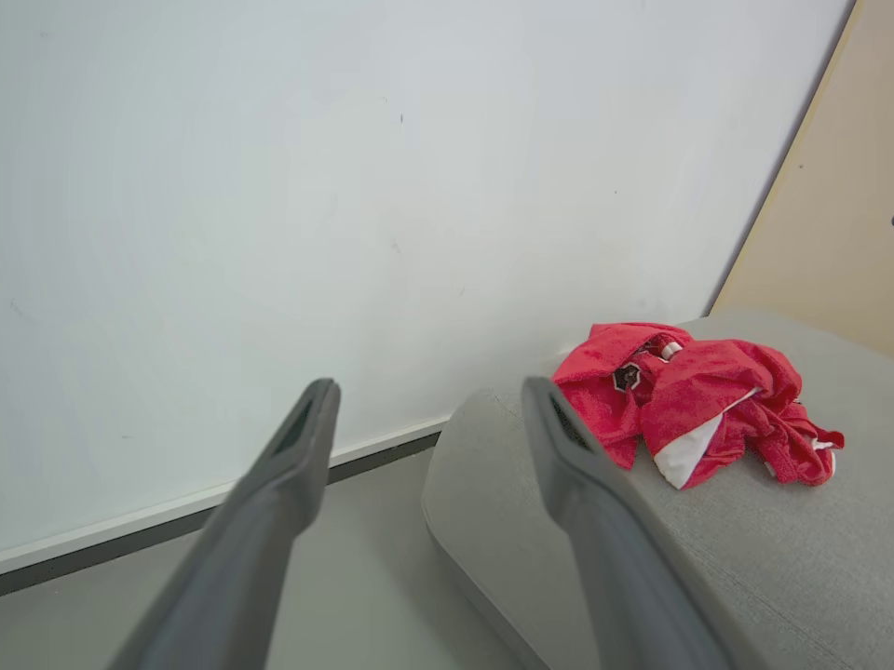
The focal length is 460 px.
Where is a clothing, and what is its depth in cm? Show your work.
Pixel: (691, 408)
Opposite edges: (683, 488), (713, 340)
Apparent size = sqrt((713 - 683)**2 + (488 - 340)**2) = 151 px
Physical size ~ 14.8 cm
Depth = focal length * physical size / apparent size = 460 * 14.8 / 151 = 45.1 cm
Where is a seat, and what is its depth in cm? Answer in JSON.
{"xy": [848, 549], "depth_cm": 38.3}
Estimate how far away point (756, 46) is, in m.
0.977
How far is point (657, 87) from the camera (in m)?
0.846
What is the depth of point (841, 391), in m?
0.646
